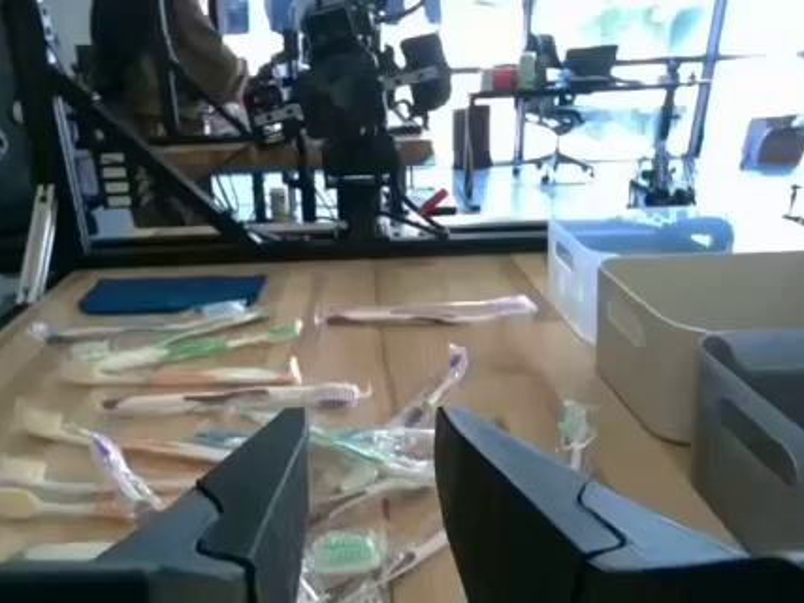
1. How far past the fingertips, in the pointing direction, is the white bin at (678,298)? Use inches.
13.4
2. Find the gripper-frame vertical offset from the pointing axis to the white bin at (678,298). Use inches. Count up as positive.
-3.2
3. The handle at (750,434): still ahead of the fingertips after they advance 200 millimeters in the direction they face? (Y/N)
N
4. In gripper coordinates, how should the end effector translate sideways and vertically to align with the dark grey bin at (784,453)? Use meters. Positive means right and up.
(0.183, -0.082)
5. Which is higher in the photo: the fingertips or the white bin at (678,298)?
the white bin at (678,298)
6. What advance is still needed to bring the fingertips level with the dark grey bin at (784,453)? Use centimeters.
12.6
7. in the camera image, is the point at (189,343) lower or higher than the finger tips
higher
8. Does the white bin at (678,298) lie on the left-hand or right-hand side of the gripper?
right
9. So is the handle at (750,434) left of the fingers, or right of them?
right
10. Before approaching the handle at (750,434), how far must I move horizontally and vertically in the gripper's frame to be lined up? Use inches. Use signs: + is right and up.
(7.2, -3.4)
